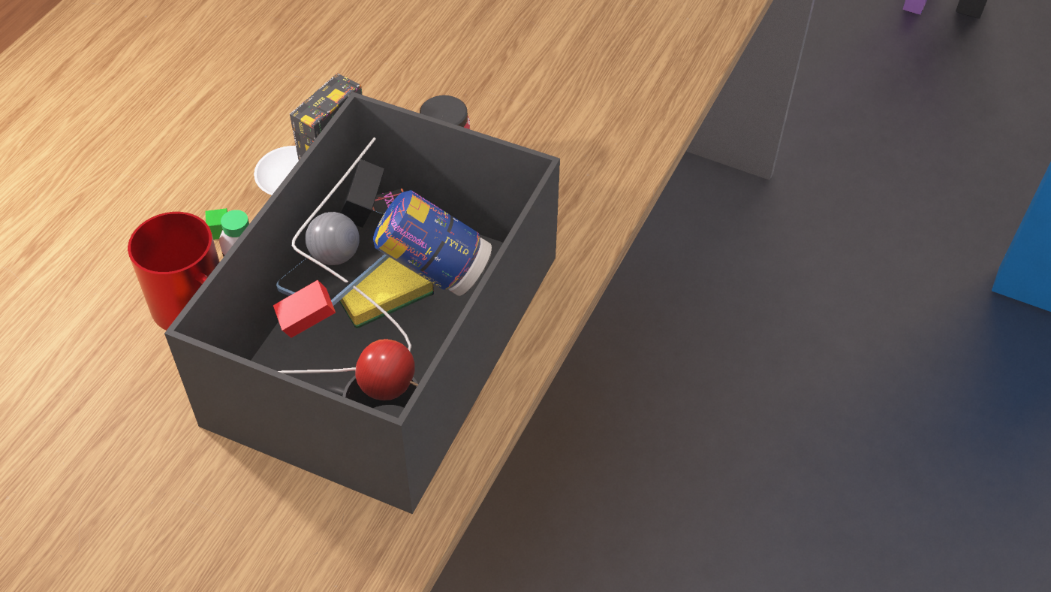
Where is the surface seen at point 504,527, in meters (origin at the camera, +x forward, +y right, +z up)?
(2.010, -0.035, -0.378)

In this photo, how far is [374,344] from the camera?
123.4cm

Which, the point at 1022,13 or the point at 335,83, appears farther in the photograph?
the point at 1022,13

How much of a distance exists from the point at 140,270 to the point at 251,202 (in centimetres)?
23.5

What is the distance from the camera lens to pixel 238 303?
4.309 feet

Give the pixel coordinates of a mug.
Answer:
(169, 253)

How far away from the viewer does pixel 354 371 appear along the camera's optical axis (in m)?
1.38

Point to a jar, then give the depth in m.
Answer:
[432, 243], 1.278 m

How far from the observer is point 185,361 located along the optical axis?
48.39 inches

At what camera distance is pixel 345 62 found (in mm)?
1704

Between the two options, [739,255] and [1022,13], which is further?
[1022,13]

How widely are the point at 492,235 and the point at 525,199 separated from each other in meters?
0.10

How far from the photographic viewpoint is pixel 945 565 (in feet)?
6.48

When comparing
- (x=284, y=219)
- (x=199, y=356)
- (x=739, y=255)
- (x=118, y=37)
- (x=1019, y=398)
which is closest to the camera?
(x=199, y=356)

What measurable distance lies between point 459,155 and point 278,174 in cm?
28.3

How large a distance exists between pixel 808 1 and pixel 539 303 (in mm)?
1001

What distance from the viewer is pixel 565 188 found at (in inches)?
61.42

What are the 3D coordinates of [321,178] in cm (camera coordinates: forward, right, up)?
(140.3, -23.2, 13.4)

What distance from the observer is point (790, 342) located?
2.25m
